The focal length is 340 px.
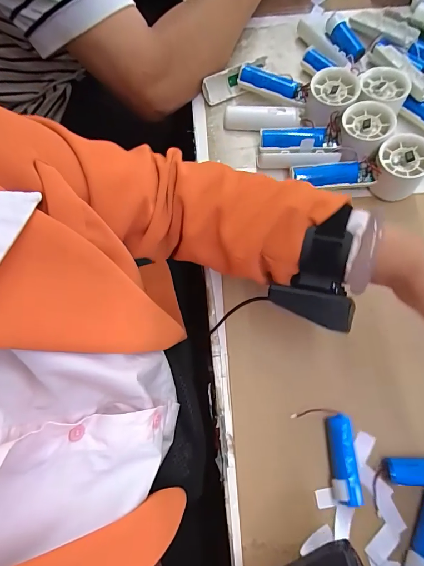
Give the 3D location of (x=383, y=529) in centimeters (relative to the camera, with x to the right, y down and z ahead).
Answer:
(15.4, 22.0, 30.8)

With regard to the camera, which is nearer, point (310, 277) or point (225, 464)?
point (310, 277)

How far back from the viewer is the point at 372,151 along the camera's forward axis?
0.384 metres

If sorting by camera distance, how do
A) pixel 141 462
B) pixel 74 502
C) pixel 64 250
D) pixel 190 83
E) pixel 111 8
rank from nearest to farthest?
pixel 64 250, pixel 74 502, pixel 141 462, pixel 111 8, pixel 190 83

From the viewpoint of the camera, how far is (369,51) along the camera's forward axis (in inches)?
17.80

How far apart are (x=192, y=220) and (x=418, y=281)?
0.176 m

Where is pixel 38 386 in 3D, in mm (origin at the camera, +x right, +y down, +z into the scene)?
(-110, 65, 216)

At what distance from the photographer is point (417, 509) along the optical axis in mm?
312

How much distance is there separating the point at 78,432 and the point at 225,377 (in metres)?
0.156

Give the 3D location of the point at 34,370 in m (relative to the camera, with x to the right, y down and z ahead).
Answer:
(-0.106, 0.052, 0.205)

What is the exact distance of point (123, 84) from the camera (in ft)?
1.317

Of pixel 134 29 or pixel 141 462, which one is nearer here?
pixel 141 462

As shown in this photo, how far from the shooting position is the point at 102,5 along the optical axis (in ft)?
1.159

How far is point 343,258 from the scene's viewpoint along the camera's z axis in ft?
0.857

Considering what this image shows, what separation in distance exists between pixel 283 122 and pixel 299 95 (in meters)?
0.037

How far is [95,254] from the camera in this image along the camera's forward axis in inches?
9.02

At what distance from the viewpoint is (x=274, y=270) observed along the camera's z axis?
0.291 m

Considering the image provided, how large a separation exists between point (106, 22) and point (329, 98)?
0.861 feet

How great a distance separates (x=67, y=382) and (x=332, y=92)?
0.417 m

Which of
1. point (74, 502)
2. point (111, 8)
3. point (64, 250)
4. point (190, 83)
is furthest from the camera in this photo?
point (190, 83)

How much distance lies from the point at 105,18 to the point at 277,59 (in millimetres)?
239

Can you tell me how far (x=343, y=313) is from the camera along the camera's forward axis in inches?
10.83

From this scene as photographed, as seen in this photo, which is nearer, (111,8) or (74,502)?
(74,502)
